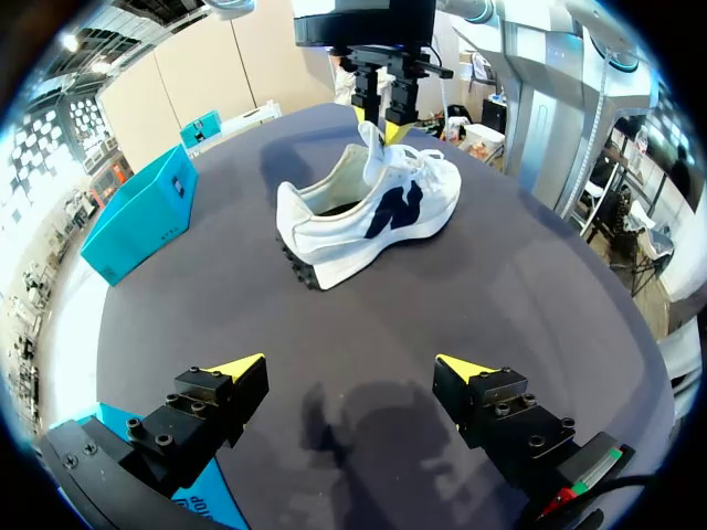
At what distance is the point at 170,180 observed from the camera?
0.39m

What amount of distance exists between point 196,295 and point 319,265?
21.2 centimetres

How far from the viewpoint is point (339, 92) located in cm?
128.6

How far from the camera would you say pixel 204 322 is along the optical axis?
271 millimetres

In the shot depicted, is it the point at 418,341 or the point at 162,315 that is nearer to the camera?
the point at 418,341

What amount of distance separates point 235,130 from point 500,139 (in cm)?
222.3

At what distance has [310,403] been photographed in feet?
0.66

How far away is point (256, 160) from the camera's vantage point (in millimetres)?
566

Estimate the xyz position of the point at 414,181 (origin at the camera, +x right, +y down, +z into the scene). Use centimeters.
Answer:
(7.7, -10.8, 26.3)

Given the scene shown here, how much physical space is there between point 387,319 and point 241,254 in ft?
0.80

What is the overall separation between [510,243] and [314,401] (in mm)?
328

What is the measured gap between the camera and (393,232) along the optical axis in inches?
11.12

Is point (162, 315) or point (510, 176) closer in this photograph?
point (162, 315)

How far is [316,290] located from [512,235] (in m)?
0.29

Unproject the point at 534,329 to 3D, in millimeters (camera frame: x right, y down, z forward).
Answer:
(213, 70, 206)

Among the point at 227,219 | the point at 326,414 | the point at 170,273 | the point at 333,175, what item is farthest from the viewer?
the point at 227,219

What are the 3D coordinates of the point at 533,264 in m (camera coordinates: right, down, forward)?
(0.255, -0.008, 0.257)

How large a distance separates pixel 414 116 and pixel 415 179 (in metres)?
0.09

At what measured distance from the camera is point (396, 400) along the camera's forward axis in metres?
0.19

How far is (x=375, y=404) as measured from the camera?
0.636 feet

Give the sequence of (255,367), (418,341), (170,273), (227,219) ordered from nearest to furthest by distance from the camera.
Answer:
(255,367) → (418,341) → (170,273) → (227,219)

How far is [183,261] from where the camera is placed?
0.36m

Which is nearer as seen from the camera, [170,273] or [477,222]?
[477,222]
